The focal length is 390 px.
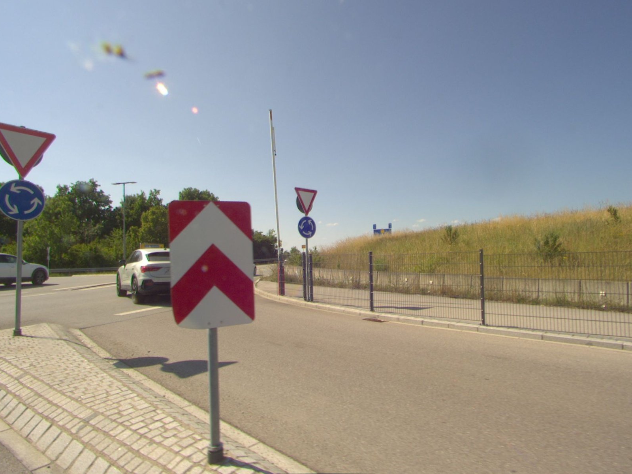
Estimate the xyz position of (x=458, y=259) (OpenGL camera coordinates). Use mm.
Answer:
(6264, -965, -16950)

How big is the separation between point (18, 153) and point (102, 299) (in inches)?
287

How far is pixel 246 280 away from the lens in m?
2.34

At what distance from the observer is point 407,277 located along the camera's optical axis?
14.3 meters

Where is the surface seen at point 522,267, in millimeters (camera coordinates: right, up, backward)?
(8022, -1124, -14839)

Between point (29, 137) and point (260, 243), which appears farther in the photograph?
point (29, 137)

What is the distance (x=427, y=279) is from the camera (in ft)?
44.5

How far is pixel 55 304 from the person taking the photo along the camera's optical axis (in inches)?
430

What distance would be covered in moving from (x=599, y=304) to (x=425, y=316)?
480 cm

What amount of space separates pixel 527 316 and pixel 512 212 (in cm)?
1619

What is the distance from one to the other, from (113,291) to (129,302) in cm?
406

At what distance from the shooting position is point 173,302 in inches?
444

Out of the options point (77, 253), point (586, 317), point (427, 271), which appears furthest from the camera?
point (77, 253)

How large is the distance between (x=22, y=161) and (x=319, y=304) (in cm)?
664

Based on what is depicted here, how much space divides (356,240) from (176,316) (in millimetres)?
19330

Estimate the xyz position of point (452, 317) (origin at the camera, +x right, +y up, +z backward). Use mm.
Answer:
(2951, -1685, -8317)

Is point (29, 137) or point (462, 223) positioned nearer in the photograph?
point (29, 137)

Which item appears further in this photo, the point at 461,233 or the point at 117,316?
the point at 461,233

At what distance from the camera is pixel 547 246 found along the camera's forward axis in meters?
14.5

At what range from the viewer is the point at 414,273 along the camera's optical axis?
13.9 metres

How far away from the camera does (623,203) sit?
18.1 metres

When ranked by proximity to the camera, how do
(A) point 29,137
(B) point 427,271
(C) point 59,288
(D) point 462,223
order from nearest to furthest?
(A) point 29,137
(B) point 427,271
(C) point 59,288
(D) point 462,223

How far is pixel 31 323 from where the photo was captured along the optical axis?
26.1 feet
